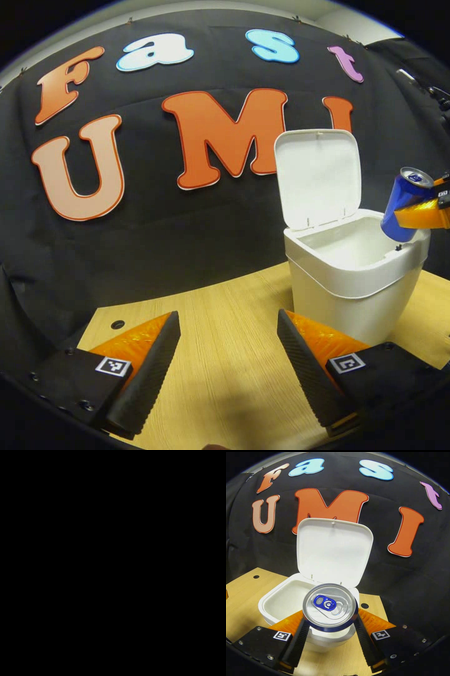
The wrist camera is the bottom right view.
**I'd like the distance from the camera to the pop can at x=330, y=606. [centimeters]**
10.5 cm.

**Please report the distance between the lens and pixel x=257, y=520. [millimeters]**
472 mm.

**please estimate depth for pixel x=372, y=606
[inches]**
20.1 in.

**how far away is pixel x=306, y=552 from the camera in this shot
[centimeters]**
26.5 cm.

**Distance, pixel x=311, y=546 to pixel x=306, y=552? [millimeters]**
25 mm.

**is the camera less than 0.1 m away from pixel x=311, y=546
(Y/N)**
N.

